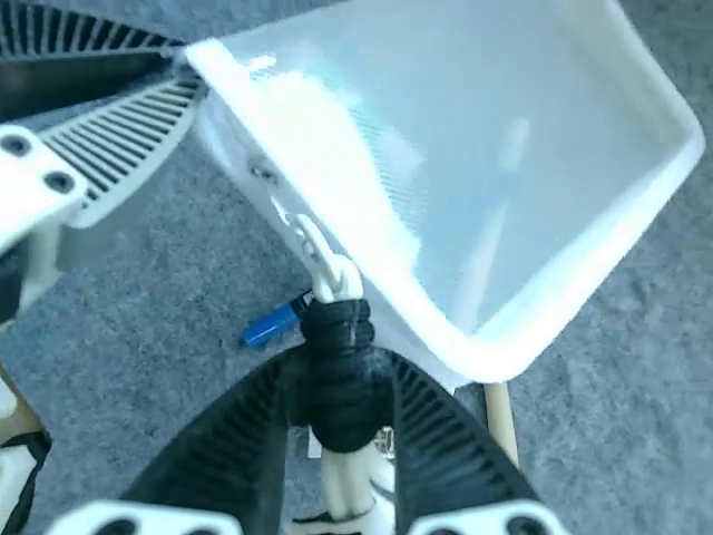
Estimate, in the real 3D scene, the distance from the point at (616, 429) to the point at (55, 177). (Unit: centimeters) 23.8
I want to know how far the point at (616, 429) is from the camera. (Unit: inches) 9.1
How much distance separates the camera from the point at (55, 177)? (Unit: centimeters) 9.1
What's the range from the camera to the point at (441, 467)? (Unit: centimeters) 8.9
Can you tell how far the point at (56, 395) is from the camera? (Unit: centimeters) 21.7
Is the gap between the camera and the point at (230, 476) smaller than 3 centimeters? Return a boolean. False
